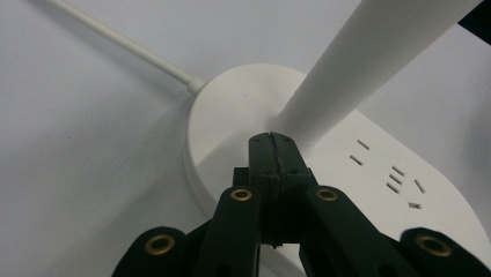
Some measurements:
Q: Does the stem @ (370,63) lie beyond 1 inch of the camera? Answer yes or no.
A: yes
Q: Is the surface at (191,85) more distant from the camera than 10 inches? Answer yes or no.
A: no
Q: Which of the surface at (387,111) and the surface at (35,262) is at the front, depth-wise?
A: the surface at (35,262)
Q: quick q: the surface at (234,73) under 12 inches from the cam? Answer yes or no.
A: yes
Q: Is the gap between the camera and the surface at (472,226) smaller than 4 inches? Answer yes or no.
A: no
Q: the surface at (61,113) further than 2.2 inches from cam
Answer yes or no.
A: yes
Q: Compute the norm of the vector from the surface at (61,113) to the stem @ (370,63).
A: approx. 5.9 inches
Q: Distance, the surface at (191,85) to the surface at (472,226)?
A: approx. 6.8 inches
